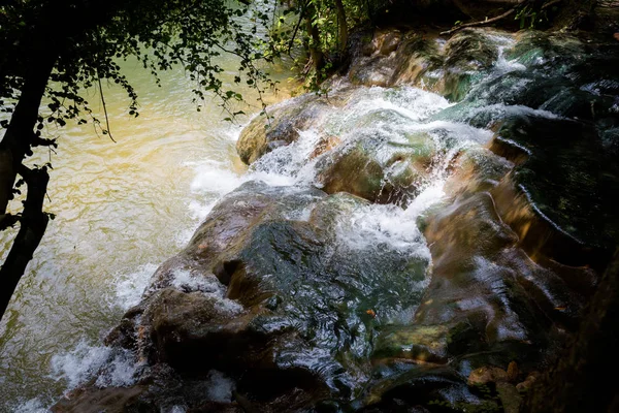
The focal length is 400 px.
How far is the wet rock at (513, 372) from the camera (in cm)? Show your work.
Edge pixels: (511, 361), (514, 381)
Actual size: about 13.6 cm
Size in pixels = sqrt((514 - 511)^2 + (381 - 361)^2) = 20 px
Depth = focal length * actual size / size in pixels = 400 * 13.6 / 20 = 272.0 cm
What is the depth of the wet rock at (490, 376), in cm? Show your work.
Edge pixels: (467, 379), (507, 372)
Actual size: about 27.5 cm
Size in pixels = sqrt((507 - 467)^2 + (379 - 372)^2) = 41 px
Depth = focal length * actual size / size in pixels = 400 * 27.5 / 41 = 268.3 cm
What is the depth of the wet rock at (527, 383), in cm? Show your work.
Edge pixels: (517, 391), (539, 373)
Actual size: about 17.7 cm
Size in pixels = sqrt((539 - 517)^2 + (391 - 373)^2) = 28 px
Depth = focal length * actual size / size in pixels = 400 * 17.7 / 28 = 252.9 cm
